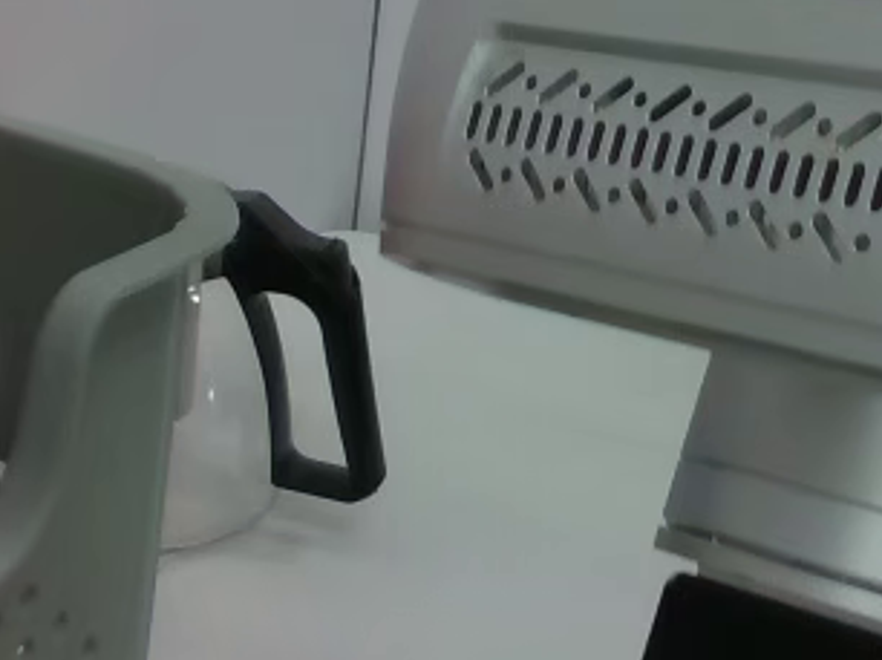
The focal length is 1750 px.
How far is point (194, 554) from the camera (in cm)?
60.3
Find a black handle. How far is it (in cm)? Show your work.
Position in the image: (272, 257)
Edges: (256, 190), (354, 501)
Apparent span = √((354 − 256)² + (501 − 190)²) = 326 px
Actual span ≈ 11.6 cm
Distance from the camera = focal length × actual span / apparent span = 1750 × 11.6 / 326 = 62.3 cm
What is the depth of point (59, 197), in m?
0.357
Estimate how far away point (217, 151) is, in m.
0.842
